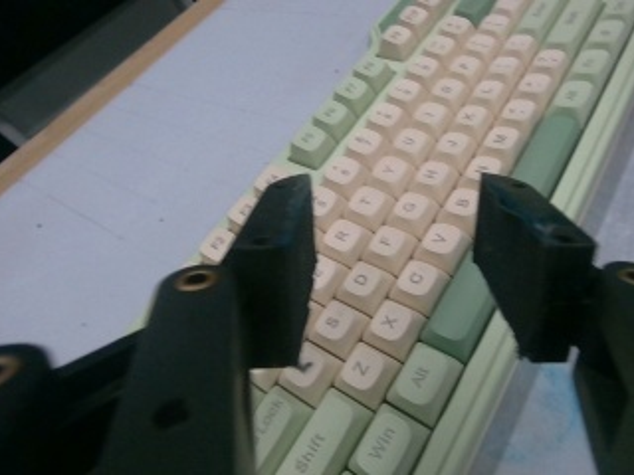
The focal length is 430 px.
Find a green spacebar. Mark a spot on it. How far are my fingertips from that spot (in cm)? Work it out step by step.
Where the fingertips would meet: at (392, 219), depth ≈ 10.8 cm
Green spacebar: at (452, 331), depth ≈ 14.4 cm
Forward = object depth − fingertip depth = 14.4 − 10.8 = 3.6 cm
Right of the fingertips ≈ 2.2 cm
Down from the fingertips ≈ 3.6 cm
Straight-line distance = √(forward² + right² + down²) = √(3.6² + 2.2² + 3.6²) = 5.5 cm
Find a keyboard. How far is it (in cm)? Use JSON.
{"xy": [490, 86], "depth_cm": 20.7}
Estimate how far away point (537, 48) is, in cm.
21.9
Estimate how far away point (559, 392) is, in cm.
15.1
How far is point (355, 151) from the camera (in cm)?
19.9
